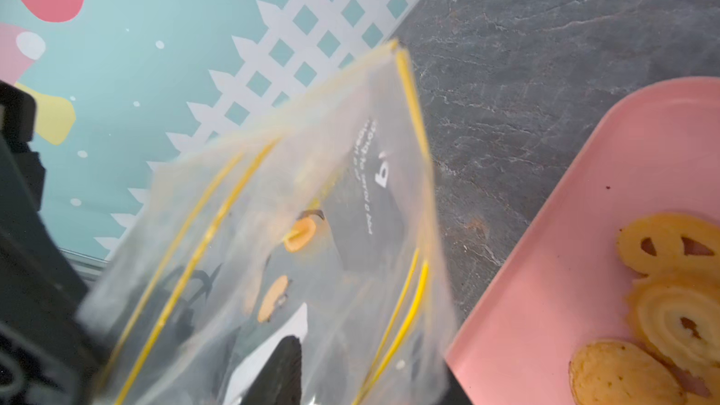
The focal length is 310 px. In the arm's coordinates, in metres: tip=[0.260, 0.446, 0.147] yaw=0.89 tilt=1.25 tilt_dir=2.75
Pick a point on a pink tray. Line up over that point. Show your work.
Pink tray: pixel (591, 146)
Where the gripper would land: (512, 402)
Offset right in the image ≈ 0.088 m
Offset up in the image ≈ 0.118 m
Image right, in the arm's axes = (cos(yaw), sin(yaw)) = (cos(0.89), sin(0.89)) = (0.629, 0.777)
Image up, in the arm's axes = (-sin(yaw), cos(yaw)) = (-0.777, 0.629)
Move = offset right × image right + offset up × image up = 0.088 × (0.629, 0.777) + 0.118 × (-0.777, 0.629) = (-0.036, 0.143) m
Goal = tip + move = (0.260, 0.446) + (-0.036, 0.143) = (0.224, 0.589) m
Distance to move = √((-0.036)² + 0.143²) = 0.147 m
Lined up already (within 0.02 m)? 0.147 ≥ 0.02, so no
